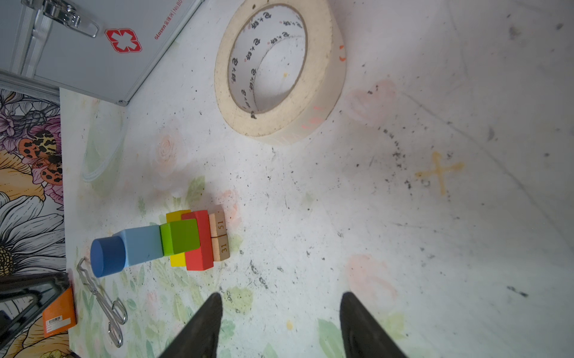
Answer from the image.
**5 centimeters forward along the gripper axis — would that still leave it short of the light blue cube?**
Yes.

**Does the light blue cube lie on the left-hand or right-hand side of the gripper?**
Left.

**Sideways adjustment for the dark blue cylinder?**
14.2 centimeters to the left.

